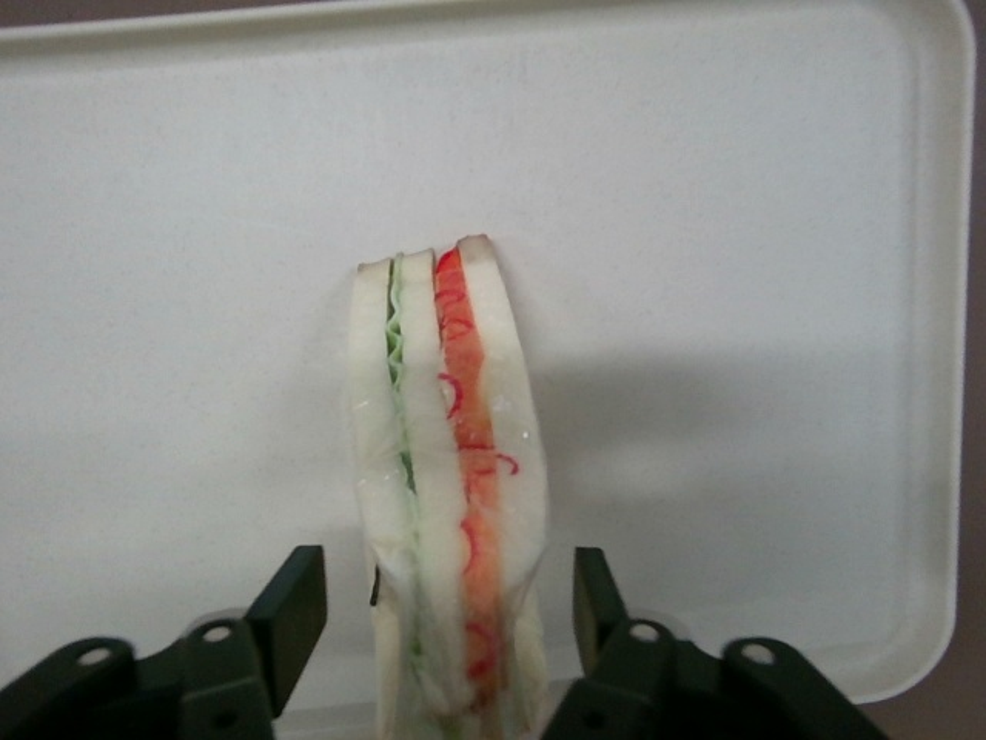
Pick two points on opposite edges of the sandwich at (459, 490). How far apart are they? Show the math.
Real size: about 4.7 cm
Edges: (358, 500), (547, 483)
Size in the image = sqrt((547 - 358)^2 + (500 - 483)^2) = 190 px
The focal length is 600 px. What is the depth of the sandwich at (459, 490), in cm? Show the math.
Distance from the camera = focal length * real size / size in the image = 600 * 4.7 / 190 = 14.8 cm
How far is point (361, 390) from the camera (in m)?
0.159
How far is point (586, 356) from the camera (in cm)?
21.5
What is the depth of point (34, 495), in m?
0.213
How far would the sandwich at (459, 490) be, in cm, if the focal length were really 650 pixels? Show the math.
Distance from the camera = focal length * real size / size in the image = 650 * 4.7 / 190 = 16.1 cm
